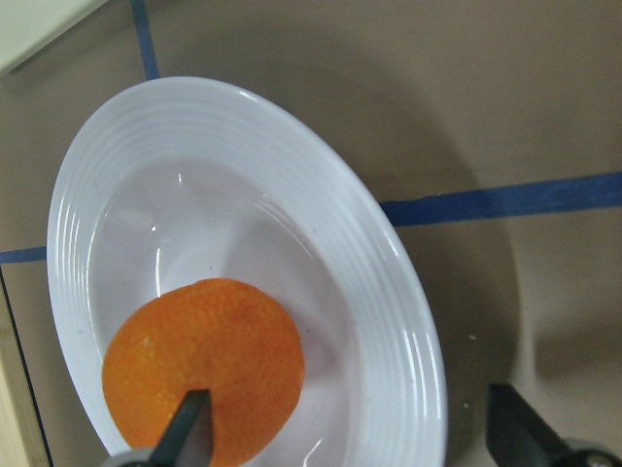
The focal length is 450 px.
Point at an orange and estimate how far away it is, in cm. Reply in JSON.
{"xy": [202, 365], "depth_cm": 14.6}
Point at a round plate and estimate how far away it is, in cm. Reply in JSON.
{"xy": [389, 293], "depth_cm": 13.6}
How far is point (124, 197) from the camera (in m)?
0.21
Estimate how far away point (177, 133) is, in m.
0.18
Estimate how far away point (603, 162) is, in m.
0.12
